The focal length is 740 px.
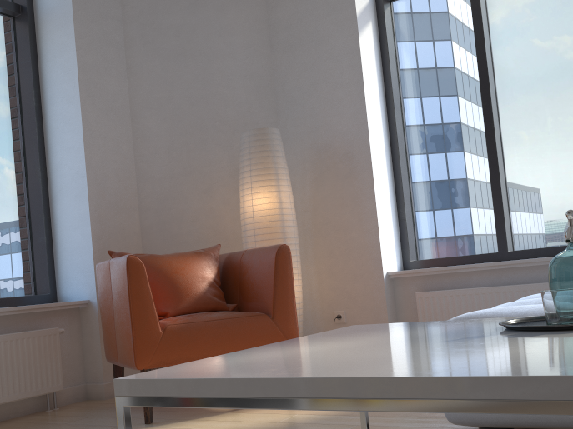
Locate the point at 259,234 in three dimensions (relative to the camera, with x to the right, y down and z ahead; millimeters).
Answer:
(-162, 121, 4448)

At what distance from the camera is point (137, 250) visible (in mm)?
4713

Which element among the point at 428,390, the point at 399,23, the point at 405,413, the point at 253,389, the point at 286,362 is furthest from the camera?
the point at 399,23

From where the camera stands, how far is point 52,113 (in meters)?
4.57

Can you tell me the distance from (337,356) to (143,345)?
206cm

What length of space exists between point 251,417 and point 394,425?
716 millimetres

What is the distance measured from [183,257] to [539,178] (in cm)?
226

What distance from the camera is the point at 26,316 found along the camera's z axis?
4.05 meters

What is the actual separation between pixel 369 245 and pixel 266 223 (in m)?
0.71

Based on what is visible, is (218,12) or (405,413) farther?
(218,12)

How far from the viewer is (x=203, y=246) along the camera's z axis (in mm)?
4859

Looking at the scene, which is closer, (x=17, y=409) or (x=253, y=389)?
(x=253, y=389)

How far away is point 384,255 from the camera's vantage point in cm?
473

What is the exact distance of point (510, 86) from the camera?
189 inches

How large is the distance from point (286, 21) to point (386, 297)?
6.48 feet

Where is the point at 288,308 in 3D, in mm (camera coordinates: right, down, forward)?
(8, 476, 3728)

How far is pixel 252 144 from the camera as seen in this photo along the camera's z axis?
4.54 meters

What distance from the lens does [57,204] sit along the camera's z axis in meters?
4.52

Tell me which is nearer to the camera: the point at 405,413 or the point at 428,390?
the point at 428,390

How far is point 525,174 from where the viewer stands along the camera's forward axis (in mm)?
4726

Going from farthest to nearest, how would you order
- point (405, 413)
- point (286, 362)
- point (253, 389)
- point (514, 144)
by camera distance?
point (514, 144)
point (405, 413)
point (286, 362)
point (253, 389)

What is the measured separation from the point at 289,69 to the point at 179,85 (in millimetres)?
744

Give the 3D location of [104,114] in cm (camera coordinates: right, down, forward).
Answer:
(-114, -63, 462)
